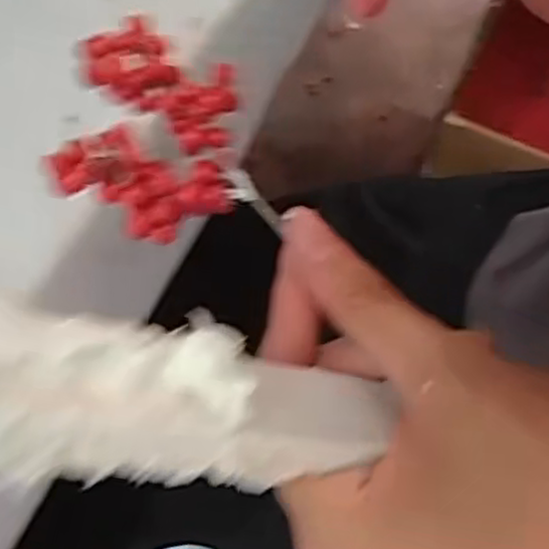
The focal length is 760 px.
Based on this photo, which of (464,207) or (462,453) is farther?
(464,207)

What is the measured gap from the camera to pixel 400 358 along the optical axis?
0.633 ft

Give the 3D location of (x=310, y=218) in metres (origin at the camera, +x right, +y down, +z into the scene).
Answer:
(0.010, -0.016, 0.216)

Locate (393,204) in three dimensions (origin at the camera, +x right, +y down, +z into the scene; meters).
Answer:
(0.076, -0.044, 0.480)

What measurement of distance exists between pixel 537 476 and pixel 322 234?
0.274 ft

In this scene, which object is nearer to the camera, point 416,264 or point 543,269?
point 543,269

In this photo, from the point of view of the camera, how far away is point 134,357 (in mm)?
145

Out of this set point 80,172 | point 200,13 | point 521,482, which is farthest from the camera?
point 200,13

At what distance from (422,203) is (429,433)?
311 mm

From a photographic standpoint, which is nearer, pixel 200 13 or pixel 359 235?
pixel 200 13

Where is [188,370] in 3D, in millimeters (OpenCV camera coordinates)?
(-17, 19, 150)

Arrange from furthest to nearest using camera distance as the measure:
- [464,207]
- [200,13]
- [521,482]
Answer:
[464,207] > [200,13] > [521,482]

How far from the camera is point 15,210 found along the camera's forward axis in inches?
11.61

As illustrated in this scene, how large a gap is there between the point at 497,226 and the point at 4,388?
0.397m

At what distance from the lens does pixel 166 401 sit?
0.145 meters

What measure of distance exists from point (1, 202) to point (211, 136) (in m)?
0.119

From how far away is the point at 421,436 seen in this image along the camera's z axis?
0.184m

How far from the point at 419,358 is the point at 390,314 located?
1.5cm

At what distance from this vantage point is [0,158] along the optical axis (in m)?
0.301

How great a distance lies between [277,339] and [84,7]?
196mm

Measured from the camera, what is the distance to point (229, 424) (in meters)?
0.152

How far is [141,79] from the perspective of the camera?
21.1 cm

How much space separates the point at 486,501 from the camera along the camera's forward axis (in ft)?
0.587
